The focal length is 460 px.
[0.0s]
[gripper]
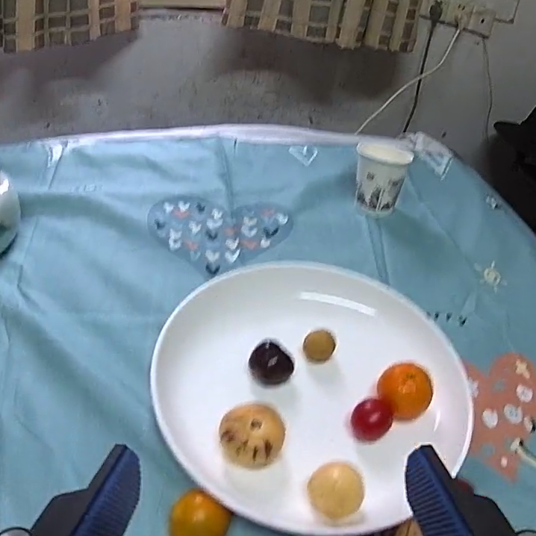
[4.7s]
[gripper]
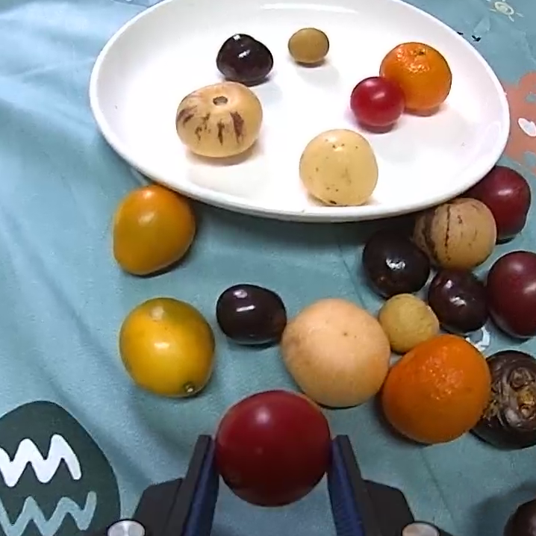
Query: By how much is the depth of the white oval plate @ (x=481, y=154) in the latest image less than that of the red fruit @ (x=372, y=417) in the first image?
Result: 10.9 cm
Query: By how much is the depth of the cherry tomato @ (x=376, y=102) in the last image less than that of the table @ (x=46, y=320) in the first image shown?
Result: 14.6 cm
